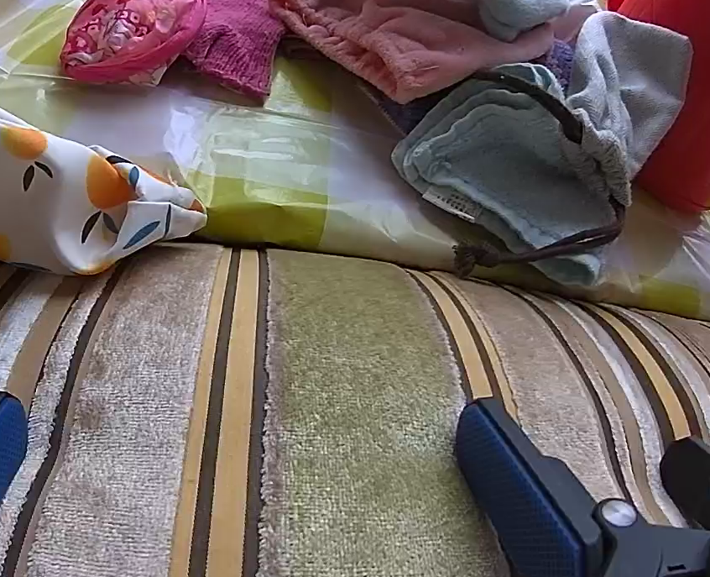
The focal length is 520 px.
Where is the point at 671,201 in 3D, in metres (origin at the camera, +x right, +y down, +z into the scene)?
(0.211, -0.050, 0.290)

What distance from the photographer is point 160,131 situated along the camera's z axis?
0.656 feet

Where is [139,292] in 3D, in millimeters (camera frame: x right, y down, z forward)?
(-61, 2, 139)

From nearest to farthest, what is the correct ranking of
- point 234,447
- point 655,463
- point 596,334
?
point 234,447 < point 655,463 < point 596,334

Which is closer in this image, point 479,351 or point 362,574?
point 362,574

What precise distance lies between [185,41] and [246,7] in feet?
0.267

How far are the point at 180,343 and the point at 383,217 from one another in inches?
4.38

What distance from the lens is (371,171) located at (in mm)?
223

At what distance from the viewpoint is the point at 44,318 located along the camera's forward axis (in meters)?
0.124

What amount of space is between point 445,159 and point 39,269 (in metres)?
0.166

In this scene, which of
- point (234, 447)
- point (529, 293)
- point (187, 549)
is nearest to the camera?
point (187, 549)

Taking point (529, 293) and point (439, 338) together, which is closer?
point (439, 338)

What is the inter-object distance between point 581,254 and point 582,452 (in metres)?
0.099

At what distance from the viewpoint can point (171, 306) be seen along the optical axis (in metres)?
0.136

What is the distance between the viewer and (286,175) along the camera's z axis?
0.677ft

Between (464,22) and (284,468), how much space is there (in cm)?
21.2

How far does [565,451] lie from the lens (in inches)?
5.01

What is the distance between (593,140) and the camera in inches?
7.92

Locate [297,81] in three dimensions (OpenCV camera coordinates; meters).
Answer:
(-0.026, -0.103, 0.244)

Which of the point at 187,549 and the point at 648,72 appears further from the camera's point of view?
the point at 648,72

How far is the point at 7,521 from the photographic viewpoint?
77mm

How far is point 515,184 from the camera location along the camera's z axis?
0.222 meters

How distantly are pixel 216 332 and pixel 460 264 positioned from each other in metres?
0.110
